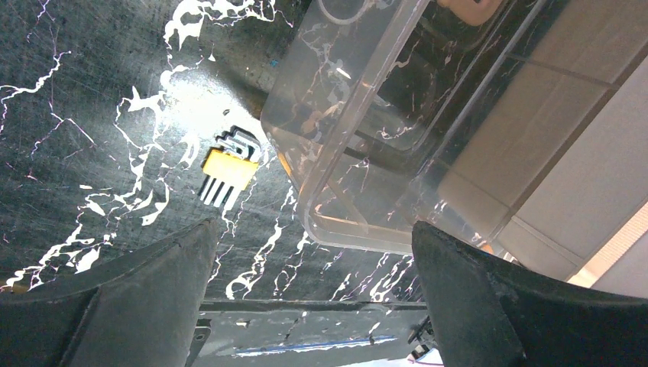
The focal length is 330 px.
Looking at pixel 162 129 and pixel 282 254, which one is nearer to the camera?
pixel 162 129

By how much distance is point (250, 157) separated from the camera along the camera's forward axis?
234mm

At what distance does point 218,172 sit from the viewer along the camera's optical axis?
0.23 meters

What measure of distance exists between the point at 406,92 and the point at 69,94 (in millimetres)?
231

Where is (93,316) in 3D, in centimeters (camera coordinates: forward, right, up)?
(6.8, -4.7, -2.7)

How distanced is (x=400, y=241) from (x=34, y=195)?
21.2 centimetres

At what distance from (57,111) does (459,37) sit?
28.1cm

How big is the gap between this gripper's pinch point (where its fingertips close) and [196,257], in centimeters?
5.1

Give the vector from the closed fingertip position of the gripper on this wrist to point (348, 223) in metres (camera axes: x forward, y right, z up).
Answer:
(0.019, 0.018, -0.001)

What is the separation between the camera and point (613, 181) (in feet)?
0.56

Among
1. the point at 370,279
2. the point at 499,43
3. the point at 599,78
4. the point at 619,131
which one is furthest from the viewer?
the point at 370,279

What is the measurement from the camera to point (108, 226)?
217mm

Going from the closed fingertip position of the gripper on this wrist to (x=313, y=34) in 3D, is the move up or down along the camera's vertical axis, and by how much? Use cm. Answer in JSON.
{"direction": "up", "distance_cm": 10.5}

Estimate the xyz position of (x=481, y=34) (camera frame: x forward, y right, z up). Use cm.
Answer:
(27.4, 13.7, 12.8)

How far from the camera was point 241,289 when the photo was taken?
31.4cm

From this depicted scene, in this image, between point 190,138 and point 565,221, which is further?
point 190,138

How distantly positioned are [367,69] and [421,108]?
18.0 centimetres

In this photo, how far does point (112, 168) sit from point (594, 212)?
273mm

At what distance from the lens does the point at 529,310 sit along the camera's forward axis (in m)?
0.07

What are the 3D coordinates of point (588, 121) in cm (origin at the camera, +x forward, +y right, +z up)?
(24.1, 19.9, 4.8)

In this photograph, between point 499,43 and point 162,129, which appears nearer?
point 162,129

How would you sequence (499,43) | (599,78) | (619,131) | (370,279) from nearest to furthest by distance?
(619,131) → (599,78) → (499,43) → (370,279)

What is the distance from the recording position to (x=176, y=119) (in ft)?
0.66

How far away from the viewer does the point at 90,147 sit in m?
0.19

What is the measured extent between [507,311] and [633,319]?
30mm

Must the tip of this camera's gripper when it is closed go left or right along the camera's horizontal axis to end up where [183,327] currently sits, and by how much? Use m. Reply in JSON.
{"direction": "left", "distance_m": 0.044}

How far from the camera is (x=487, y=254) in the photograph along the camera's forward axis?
0.335ft
